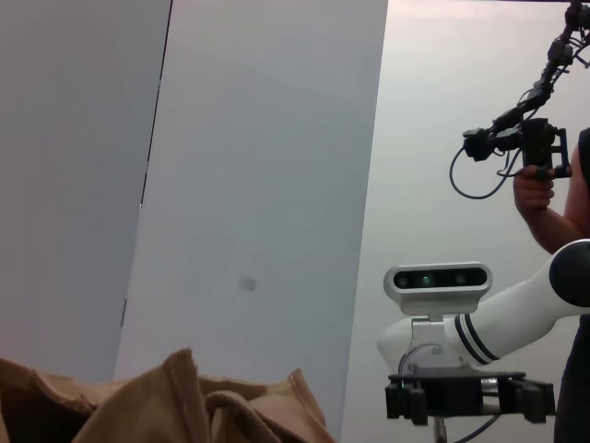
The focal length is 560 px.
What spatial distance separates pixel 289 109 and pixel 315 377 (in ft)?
1.614

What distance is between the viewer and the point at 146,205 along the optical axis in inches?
36.41

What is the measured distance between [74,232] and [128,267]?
16.3cm

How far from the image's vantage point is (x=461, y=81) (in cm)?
169.8

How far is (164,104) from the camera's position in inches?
36.53

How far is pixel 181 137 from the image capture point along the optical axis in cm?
93.9

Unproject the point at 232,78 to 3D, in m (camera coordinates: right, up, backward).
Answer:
(-0.096, 0.249, -0.965)

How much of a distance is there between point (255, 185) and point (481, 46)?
42.40 inches

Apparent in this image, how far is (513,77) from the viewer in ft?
5.693

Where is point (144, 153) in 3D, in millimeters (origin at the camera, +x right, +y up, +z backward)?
(-229, 111, -892)

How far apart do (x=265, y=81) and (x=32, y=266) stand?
0.500 meters

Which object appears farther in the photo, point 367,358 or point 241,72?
point 367,358

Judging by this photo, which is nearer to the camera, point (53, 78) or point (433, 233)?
point (53, 78)

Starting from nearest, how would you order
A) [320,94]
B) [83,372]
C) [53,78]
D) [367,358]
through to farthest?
[53,78], [83,372], [320,94], [367,358]

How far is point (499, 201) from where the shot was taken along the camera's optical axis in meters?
1.707

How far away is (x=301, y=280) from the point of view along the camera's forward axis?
1.021m

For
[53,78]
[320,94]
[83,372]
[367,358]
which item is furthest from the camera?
[367,358]

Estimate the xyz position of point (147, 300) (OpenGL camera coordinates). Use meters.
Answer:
(-0.233, -0.126, -0.927)

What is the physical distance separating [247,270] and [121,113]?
0.340 meters

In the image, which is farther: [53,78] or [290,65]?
[290,65]

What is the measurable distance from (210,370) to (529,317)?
55.7cm

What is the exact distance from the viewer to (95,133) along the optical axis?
766 mm

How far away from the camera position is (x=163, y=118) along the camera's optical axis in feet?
3.046
